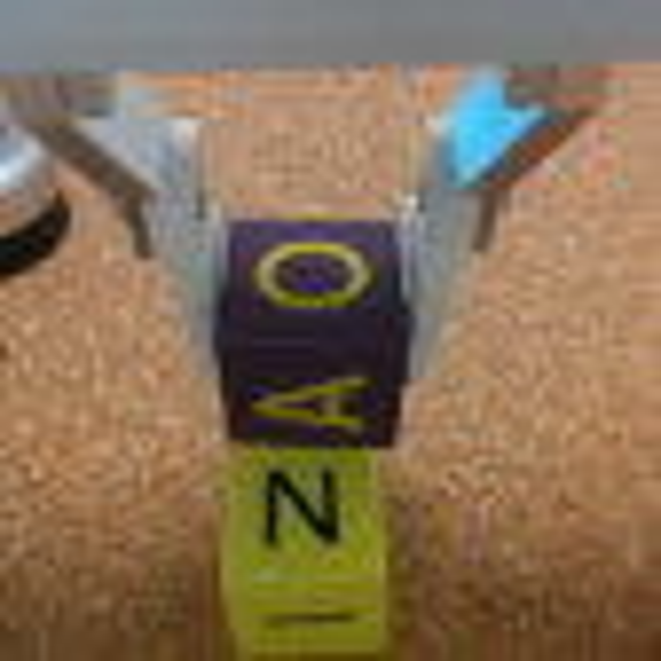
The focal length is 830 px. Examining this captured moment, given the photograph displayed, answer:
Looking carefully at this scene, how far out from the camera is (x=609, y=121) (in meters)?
0.35

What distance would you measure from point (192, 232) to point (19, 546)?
10.4cm

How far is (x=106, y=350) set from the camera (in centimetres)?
26.1

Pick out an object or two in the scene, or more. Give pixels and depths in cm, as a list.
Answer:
- purple block (318, 334): 17.5 cm
- yellow block (310, 546): 17.4 cm

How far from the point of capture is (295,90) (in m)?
0.37

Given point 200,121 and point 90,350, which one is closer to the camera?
point 90,350

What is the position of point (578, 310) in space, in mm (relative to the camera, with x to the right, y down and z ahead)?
(78, -7, 270)

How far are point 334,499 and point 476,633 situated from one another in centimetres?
4.9

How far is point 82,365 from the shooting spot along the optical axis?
25.7 cm

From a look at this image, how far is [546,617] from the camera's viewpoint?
0.20 metres

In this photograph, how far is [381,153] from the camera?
337 mm

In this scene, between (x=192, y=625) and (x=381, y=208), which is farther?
(x=381, y=208)

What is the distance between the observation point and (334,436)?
0.20m

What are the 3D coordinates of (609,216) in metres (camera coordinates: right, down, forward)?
(0.100, -0.043, 0.306)

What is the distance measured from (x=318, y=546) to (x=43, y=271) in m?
0.16

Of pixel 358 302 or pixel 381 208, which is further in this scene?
pixel 381 208

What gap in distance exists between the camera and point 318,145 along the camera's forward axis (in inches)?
13.44

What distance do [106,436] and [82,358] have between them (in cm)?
3.4
